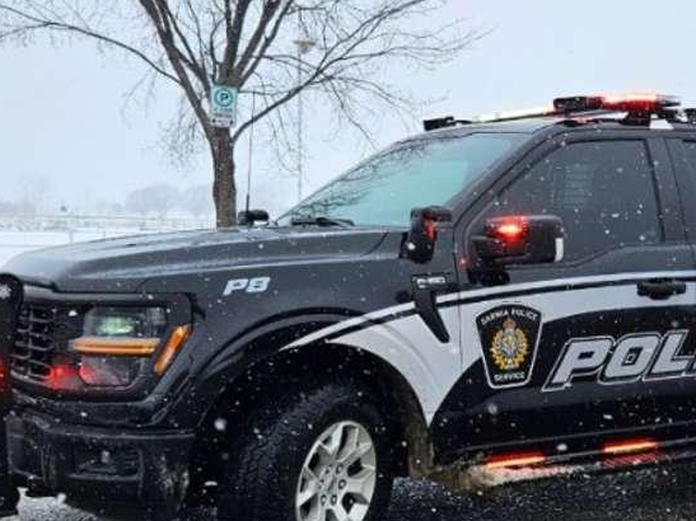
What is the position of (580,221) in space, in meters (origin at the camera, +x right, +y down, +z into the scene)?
(0.98, -0.16, 5.03)

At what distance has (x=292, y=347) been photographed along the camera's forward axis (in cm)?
433

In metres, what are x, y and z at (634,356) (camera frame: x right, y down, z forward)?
(1.21, 0.41, 5.03)

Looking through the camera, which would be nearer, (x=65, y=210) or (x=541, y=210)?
(x=541, y=210)

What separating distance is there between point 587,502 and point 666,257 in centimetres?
137

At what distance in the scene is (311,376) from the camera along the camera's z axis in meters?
4.50

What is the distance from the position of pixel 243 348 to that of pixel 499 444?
1207 millimetres

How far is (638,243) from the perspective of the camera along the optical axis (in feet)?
16.8

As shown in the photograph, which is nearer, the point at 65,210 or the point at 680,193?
the point at 680,193

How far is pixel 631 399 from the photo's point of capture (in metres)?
5.05

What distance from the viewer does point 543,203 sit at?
5.01 metres

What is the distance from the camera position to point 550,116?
5.70 meters

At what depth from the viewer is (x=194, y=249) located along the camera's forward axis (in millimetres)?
4407

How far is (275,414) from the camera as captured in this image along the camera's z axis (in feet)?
14.3

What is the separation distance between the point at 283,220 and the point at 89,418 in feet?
5.88

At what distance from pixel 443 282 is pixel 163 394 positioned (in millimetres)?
1140

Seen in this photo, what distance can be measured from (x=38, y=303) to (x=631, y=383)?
7.87 feet

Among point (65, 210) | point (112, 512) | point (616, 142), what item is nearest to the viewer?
point (112, 512)

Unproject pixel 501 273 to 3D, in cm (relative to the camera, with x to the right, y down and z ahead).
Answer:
(60, 5, 470)

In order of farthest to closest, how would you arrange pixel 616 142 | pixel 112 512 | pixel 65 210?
pixel 65 210 > pixel 616 142 > pixel 112 512

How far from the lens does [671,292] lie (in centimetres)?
507

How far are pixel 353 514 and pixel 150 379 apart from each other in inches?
37.4

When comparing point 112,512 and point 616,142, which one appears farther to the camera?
point 616,142
